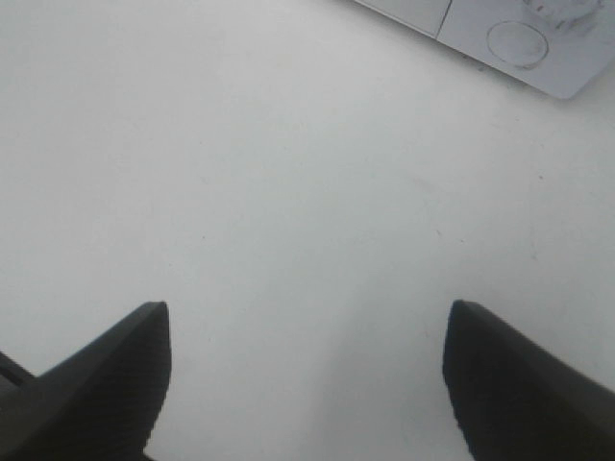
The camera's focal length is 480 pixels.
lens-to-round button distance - 11.4 inches
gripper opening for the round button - 1.4 inches
